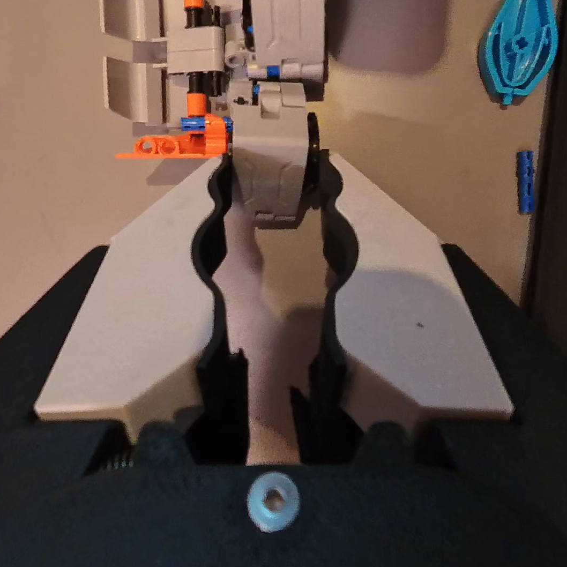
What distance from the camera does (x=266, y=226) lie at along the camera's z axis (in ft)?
0.572

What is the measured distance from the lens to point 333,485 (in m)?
0.056

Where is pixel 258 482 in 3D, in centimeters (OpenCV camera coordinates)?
(-0.3, 2.2, 5.7)

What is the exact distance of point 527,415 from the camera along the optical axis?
67 mm

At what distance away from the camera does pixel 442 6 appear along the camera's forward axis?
0.156 metres

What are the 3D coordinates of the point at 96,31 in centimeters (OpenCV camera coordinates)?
(-7.9, -10.7, 16.2)

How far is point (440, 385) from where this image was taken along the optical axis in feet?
0.230

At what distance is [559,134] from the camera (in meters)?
0.156

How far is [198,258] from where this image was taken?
91mm

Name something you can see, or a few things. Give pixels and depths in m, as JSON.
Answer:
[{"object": "orange wedge", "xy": [175, 146], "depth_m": 0.146}, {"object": "black disc", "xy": [314, 142], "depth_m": 0.140}, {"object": "short blue pin", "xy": [524, 181], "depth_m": 0.164}]

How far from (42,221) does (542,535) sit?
0.188 meters

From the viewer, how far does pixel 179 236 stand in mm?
95
